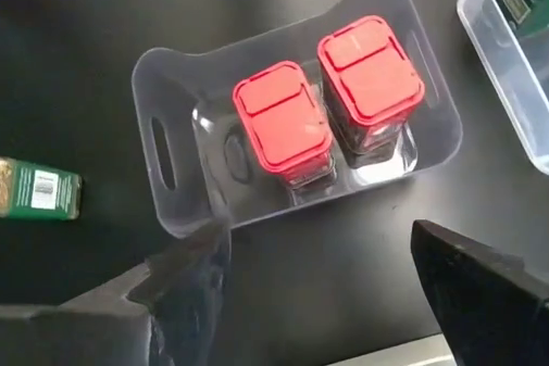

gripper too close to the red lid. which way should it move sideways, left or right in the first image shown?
Left.
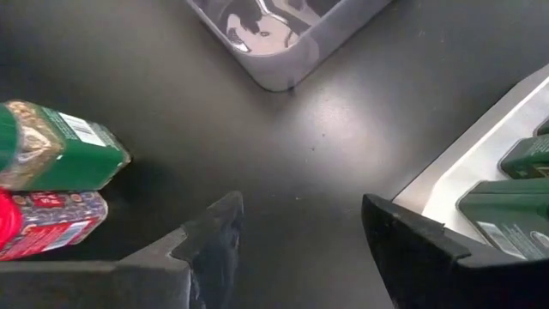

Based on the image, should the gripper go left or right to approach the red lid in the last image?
Left.
